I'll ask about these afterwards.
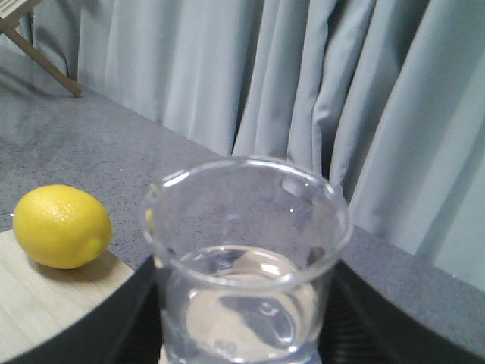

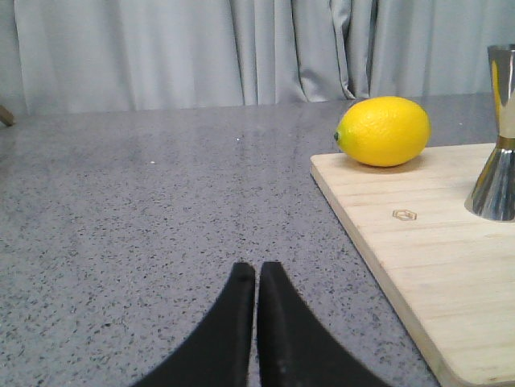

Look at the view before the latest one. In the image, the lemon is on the left.
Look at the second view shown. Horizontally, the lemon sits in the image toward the right.
